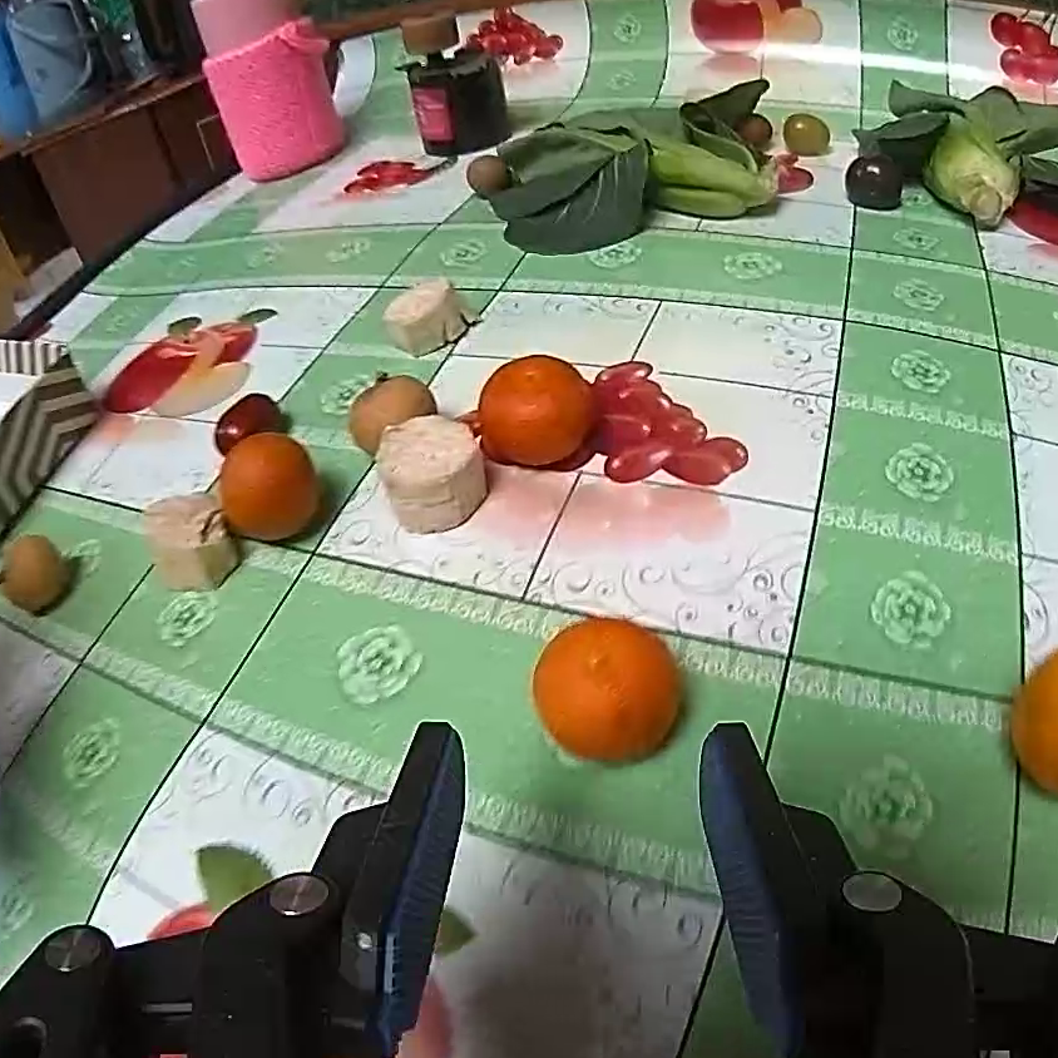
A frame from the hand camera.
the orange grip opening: 3.3 cm.
